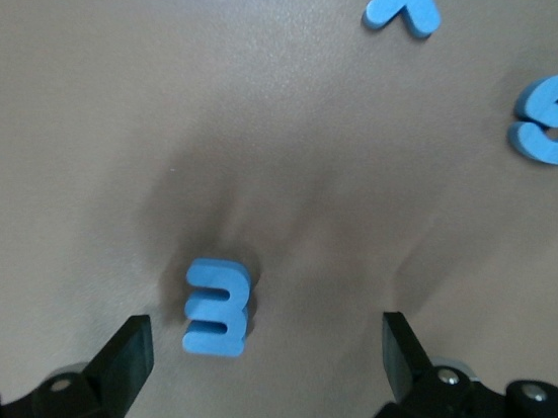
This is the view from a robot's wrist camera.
1. Tell me whether the small blue letter at 556,101 is left or right of the end effector.
Right
2. I'd like to know the vertical offset, gripper frame, from my fingers' line to the small blue letter at 556,101.
Up 89 millimeters
